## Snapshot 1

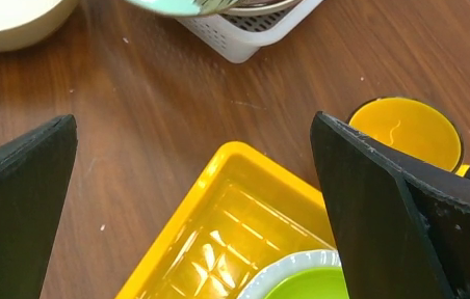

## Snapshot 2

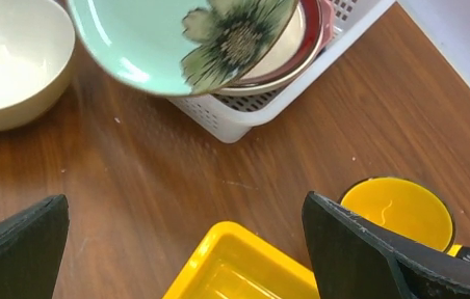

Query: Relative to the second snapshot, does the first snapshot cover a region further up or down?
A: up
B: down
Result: B: down
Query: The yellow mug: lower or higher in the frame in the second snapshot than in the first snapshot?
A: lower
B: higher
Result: A: lower
